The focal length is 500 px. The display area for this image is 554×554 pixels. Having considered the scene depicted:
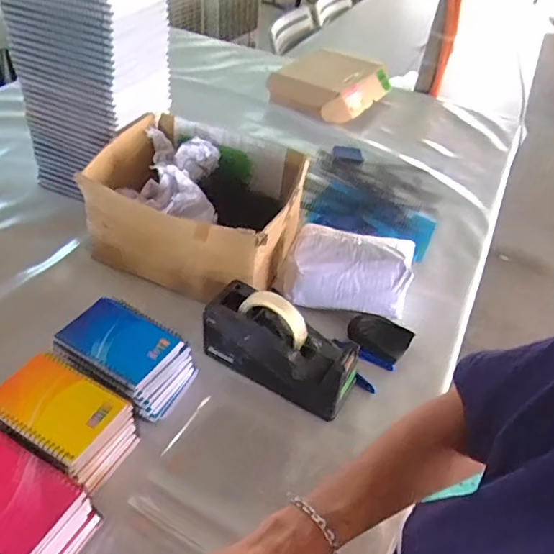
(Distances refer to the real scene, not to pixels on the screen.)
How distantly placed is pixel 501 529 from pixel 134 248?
583 mm

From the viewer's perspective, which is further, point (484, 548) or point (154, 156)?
point (154, 156)

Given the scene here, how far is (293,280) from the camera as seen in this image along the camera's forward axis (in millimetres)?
727

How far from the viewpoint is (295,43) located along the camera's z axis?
6.289 ft

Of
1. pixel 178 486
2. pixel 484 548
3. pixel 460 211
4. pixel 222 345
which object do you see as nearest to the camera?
pixel 484 548

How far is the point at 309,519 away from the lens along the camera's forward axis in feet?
1.217

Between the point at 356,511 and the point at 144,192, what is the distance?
0.550 metres

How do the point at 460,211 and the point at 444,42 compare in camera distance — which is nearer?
the point at 460,211

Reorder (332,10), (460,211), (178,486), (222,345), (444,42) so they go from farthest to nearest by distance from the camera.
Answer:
(332,10), (444,42), (460,211), (222,345), (178,486)

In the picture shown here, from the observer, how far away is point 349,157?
1068 mm

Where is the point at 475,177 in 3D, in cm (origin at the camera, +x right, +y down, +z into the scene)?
(42.4, -21.3, 106.7)

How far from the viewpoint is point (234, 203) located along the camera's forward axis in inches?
34.02

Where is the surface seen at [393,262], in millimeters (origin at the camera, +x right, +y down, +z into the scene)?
(163, -21, 696)

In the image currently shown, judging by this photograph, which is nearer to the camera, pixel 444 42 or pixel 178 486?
pixel 178 486

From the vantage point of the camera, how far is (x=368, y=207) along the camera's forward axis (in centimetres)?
93.2

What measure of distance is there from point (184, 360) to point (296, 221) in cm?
38.4

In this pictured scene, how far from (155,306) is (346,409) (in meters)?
0.352

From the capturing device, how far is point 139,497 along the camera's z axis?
0.544m

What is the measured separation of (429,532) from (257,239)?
16.46 inches

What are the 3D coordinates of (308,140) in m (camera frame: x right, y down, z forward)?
(0.072, -0.315, 1.150)

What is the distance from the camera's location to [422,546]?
0.286 metres

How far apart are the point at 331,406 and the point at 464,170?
0.700m

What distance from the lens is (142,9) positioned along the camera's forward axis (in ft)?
2.481
